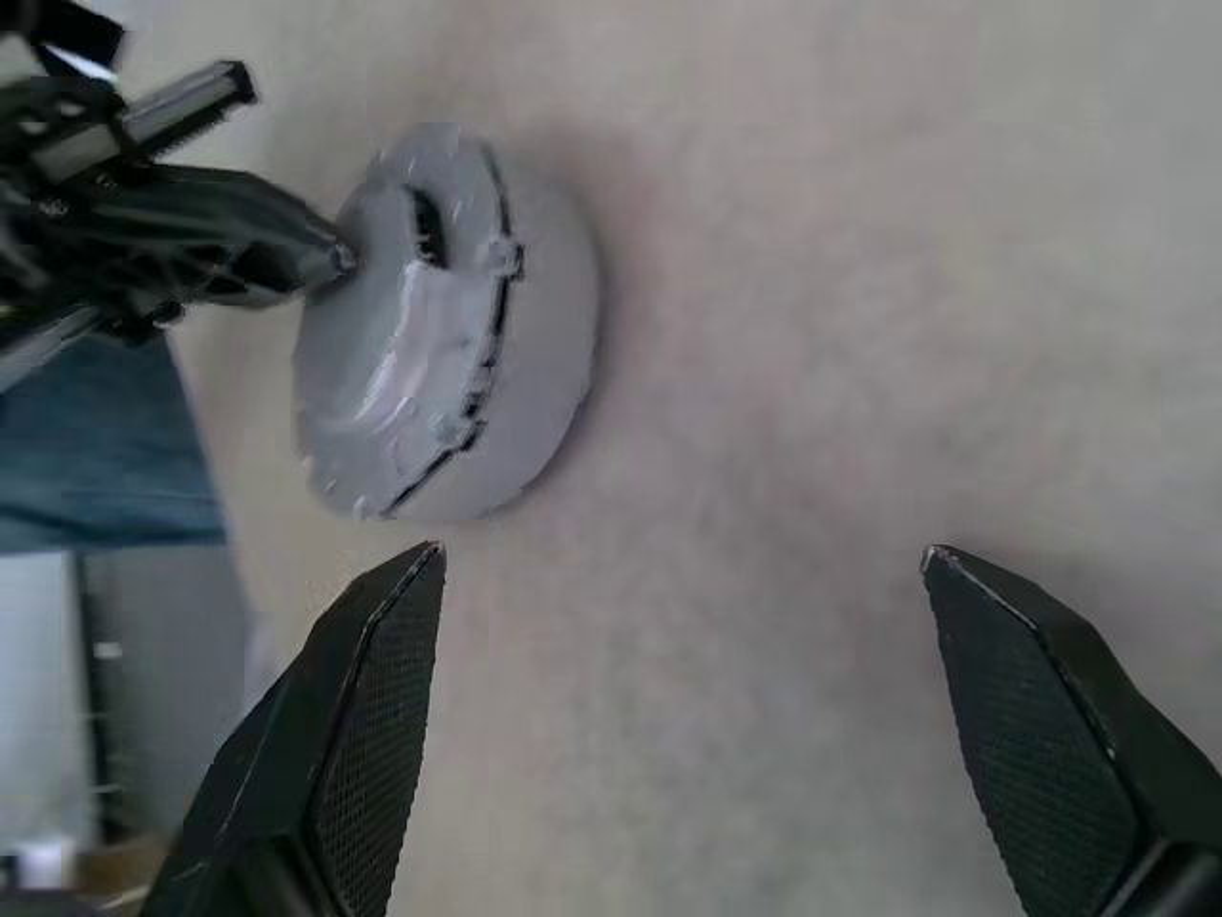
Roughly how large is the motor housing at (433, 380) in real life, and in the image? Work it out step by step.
True size ≈ 7.6 cm
Edges: (380, 519), (518, 162)
Size in pixels = √((518 − 380)² + (519 − 162)²) = 383 px
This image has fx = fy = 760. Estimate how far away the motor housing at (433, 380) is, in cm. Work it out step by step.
Depth = focal length × true size ÷ size in pixels = 760 × 7.6 ÷ 383 = 15.1 cm
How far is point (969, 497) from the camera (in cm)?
10.4
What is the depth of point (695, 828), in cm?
12.9
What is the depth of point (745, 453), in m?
0.13
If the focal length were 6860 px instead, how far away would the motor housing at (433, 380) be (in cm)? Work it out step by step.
Depth = focal length × true size ÷ size in pixels = 6860 × 7.6 ÷ 383 = 136.1 cm
